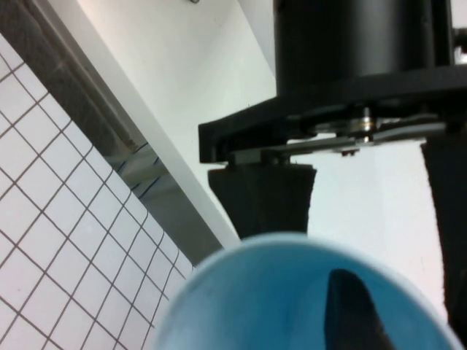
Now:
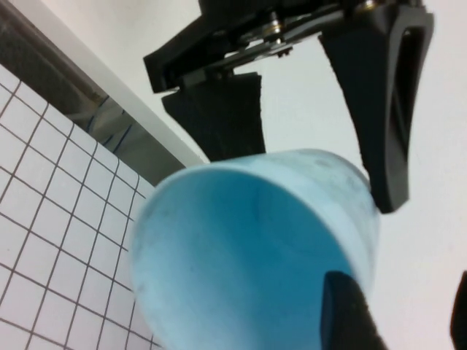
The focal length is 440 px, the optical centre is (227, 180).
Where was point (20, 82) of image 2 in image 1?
[71, 121]
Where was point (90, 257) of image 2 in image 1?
[98, 312]
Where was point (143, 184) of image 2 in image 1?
[166, 241]
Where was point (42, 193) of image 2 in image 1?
[66, 235]
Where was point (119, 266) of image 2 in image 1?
[125, 326]
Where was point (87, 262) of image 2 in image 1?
[94, 317]
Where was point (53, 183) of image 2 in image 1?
[80, 226]
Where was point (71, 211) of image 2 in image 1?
[90, 259]
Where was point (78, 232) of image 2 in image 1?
[92, 282]
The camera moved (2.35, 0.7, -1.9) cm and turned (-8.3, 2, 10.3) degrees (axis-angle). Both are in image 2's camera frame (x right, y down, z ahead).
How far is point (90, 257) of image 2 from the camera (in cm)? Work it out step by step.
Match in image 1: (98, 312)
Lens distortion: small
Corrected for the turn = (98, 312) rotated by (8.3, -2, -10.3) degrees = (106, 268)
Parallax in x = 106 - 90 = 16 px
Pixels from centre = 106 - 227 = -121 px
Depth = (focal length * move right - pixels from centre * move ahead) / parallax = (440 * 2.35 - (-121) * (-1.9)) / 16 = (1034 - 229.9) / 16 = 804.1 / 16 = 50.3 cm
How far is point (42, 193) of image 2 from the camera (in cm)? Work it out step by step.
Match in image 1: (66, 235)
Lens distortion: small
Corrected for the turn = (66, 235) rotated by (8.3, -2, -10.3) degrees = (57, 201)
Parallax in x = 57 - 42 = 15 px
Pixels from centre = 57 - 227 = -170 px
Depth = (focal length * move right - pixels from centre * move ahead) / parallax = (440 * 2.35 - (-170) * (-1.9)) / 15 = (1034 - 323) / 15 = 711 / 15 = 47.4 cm
